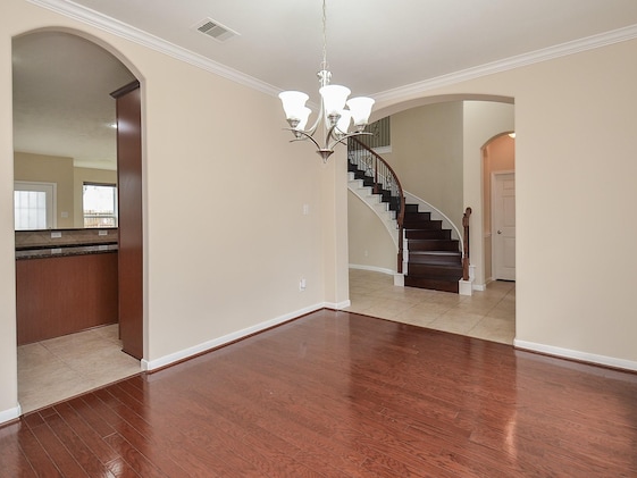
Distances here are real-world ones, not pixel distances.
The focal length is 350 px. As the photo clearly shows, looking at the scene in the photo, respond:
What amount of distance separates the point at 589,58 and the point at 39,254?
5.43 m

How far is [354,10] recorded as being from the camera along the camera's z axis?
2.44m

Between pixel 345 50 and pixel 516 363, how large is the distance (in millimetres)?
3059

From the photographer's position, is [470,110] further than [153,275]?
Yes

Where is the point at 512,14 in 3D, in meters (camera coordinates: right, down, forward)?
(1.40, -1.62, 2.52)

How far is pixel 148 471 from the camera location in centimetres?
171

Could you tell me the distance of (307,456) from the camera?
182cm

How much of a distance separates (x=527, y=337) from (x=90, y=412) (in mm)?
3615

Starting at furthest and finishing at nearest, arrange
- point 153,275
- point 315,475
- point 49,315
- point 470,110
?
point 470,110
point 49,315
point 153,275
point 315,475

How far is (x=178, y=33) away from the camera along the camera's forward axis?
2.72 meters

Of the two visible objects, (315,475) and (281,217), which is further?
(281,217)

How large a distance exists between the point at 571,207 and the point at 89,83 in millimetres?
4882

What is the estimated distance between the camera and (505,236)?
668cm

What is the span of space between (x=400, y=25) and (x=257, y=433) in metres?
2.98

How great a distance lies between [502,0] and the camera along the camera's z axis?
92.8 inches

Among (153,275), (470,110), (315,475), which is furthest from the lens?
(470,110)

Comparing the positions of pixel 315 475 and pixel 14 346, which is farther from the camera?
pixel 14 346

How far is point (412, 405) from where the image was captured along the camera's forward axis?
90.7 inches

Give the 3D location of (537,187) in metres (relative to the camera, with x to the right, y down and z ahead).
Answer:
(2.01, -0.47, 3.20)

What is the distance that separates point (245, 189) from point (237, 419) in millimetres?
2215

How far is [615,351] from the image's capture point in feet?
9.51

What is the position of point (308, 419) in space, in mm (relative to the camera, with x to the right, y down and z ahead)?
(-64, 1121, 2160)

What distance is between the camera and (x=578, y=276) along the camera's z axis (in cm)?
304
